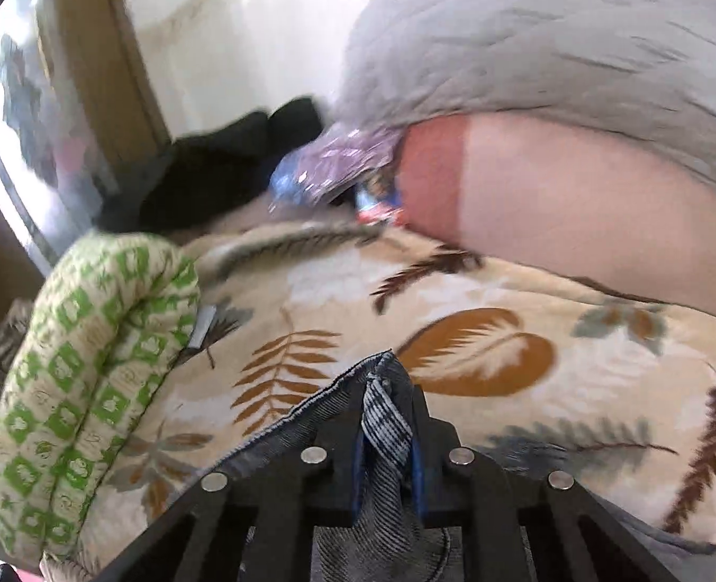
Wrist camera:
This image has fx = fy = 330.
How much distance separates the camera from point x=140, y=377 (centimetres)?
30.8

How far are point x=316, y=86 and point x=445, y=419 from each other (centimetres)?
70.0

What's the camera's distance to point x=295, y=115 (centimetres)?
60.8

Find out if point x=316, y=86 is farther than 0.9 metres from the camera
no

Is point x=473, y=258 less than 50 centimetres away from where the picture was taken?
yes

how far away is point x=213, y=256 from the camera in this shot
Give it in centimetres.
40.8

